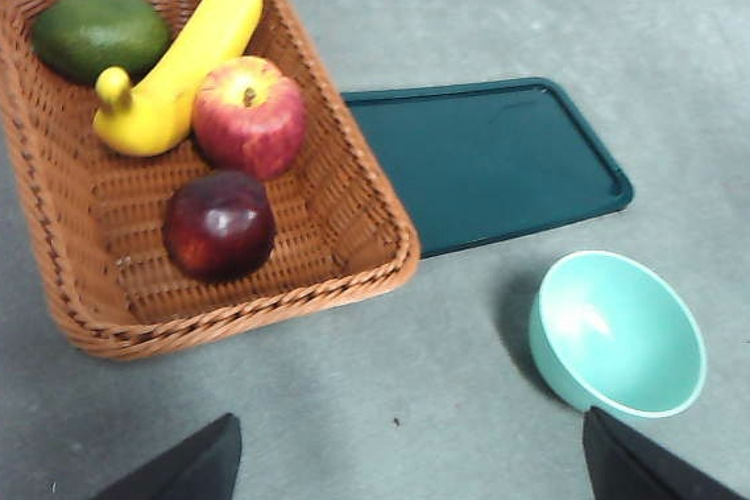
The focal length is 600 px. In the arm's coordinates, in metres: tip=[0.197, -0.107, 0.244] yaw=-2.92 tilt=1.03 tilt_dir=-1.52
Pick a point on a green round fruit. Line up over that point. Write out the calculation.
Green round fruit: at (99, 33)
Where the gripper would land: below the image
Error right in the image ≈ -0.167 m
Error up in the image ≈ 0.305 m
Image right, in the arm's axes = (cos(yaw), sin(yaw)) = (cos(-2.92), sin(-2.92)) = (-0.976, -0.220)
Image up, in the arm's axes = (-sin(yaw), cos(yaw)) = (0.220, -0.976)
Move = error right × image right + error up × image up = -0.167 × (-0.976, -0.220) + 0.305 × (0.220, -0.976) = (0.230, -0.261) m
Goal = tip + move = (0.197, -0.107) + (0.230, -0.261) = (0.427, -0.368) m
Distance to move = √(0.230² + (-0.261)²) = 0.348 m
Lined up before the move (within 0.02 m)? 0.348 ≥ 0.02, so no
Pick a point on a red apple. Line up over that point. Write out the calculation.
Red apple: at (249, 114)
Where the gripper would land: below the image
Error right in the image ≈ -0.066 m
Error up in the image ≈ 0.248 m
Image right, in the arm's axes = (cos(yaw), sin(yaw)) = (cos(-2.92), sin(-2.92)) = (-0.976, -0.220)
Image up, in the arm's axes = (-sin(yaw), cos(yaw)) = (0.220, -0.976)
Move = error right × image right + error up × image up = -0.066 × (-0.976, -0.220) + 0.248 × (0.220, -0.976) = (0.119, -0.228) m
Goal = tip + move = (0.197, -0.107) + (0.119, -0.228) = (0.316, -0.335) m
Distance to move = √(0.119² + (-0.228)²) = 0.257 m
Lined up before the move (within 0.02 m)? 0.257 ≥ 0.02, so no
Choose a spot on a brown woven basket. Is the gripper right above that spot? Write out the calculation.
Brown woven basket: at (367, 248)
Where the gripper would land: below the image
Error right in the image ≈ 0.017 m
Error up in the image ≈ 0.195 m
Image right, in the arm's axes = (cos(yaw), sin(yaw)) = (cos(-2.92), sin(-2.92)) = (-0.976, -0.220)
Image up, in the arm's axes = (-sin(yaw), cos(yaw)) = (0.220, -0.976)
Move = error right × image right + error up × image up = 0.017 × (-0.976, -0.220) + 0.195 × (0.220, -0.976) = (0.026, -0.194) m
Goal = tip + move = (0.197, -0.107) + (0.026, -0.194) = (0.223, -0.301) m
Distance to move = √(0.026² + (-0.194)²) = 0.196 m
Lined up (within 0.02 m)? 0.196 ≥ 0.02, so no
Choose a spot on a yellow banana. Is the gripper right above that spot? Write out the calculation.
Yellow banana: at (182, 65)
Where the gripper would land: below the image
Error right in the image ≈ -0.115 m
Error up in the image ≈ 0.292 m
Image right, in the arm's axes = (cos(yaw), sin(yaw)) = (cos(-2.92), sin(-2.92)) = (-0.976, -0.220)
Image up, in the arm's axes = (-sin(yaw), cos(yaw)) = (0.220, -0.976)
Move = error right × image right + error up × image up = -0.115 × (-0.976, -0.220) + 0.292 × (0.220, -0.976) = (0.176, -0.260) m
Goal = tip + move = (0.197, -0.107) + (0.176, -0.260) = (0.373, -0.367) m
Distance to move = √(0.176² + (-0.260)²) = 0.314 m
Lined up (within 0.02 m)? 0.314 ≥ 0.02, so no
